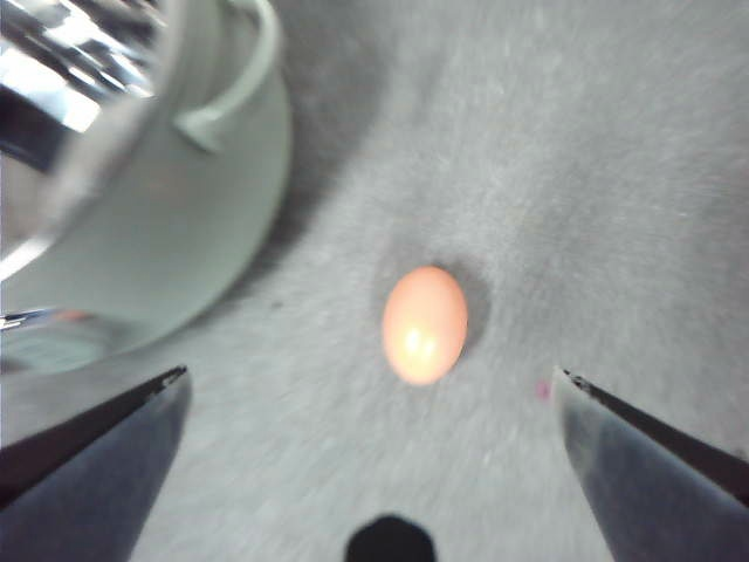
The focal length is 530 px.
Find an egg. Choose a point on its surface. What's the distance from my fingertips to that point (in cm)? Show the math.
Where the fingertips would meet: at (383, 381), depth ≈ 13.4 cm
Egg: at (425, 319), depth ≈ 25.7 cm
Ahead = object depth − fingertip depth = 25.7 − 13.4 = 12.3 cm
Right of the fingertips ≈ 2.0 cm
Down from the fingertips ≈ -0.6 cm
Straight-line distance = √(ahead² + right² + down²) = √(12.3² + 2.0² + (-0.6)²) = 12.5 cm
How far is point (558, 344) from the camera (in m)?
0.275
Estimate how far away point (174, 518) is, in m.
0.296
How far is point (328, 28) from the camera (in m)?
0.356
